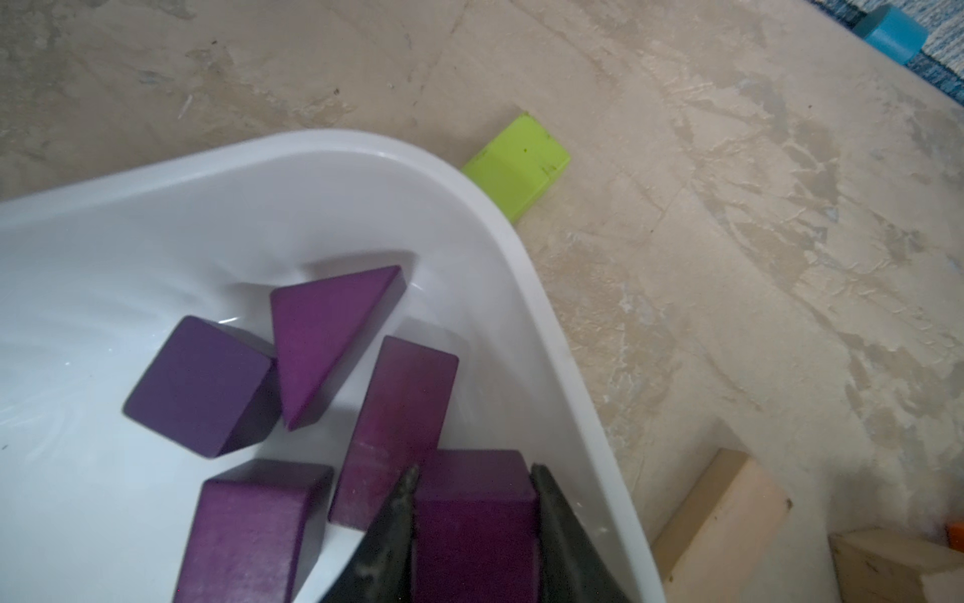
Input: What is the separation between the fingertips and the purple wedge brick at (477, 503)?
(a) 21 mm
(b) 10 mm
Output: (a) 21 mm
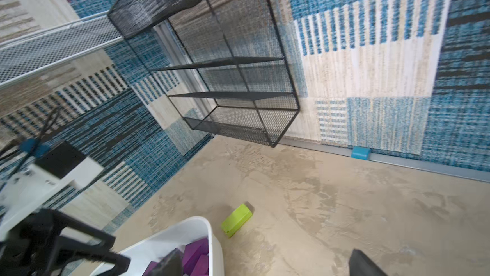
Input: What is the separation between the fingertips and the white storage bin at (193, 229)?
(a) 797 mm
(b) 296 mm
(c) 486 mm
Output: (b) 296 mm
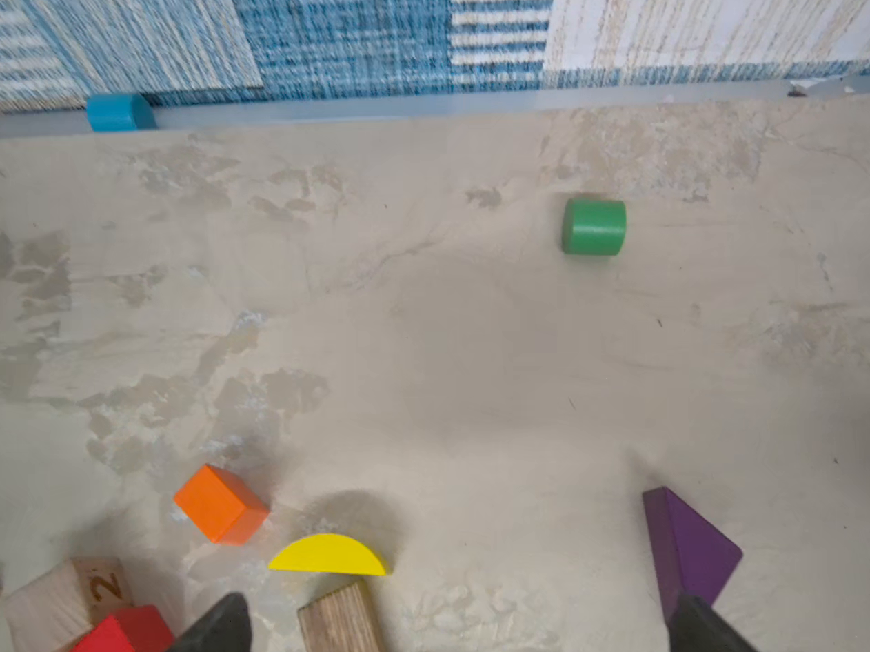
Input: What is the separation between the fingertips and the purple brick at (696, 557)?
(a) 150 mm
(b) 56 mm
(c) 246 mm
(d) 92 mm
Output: (a) 150 mm
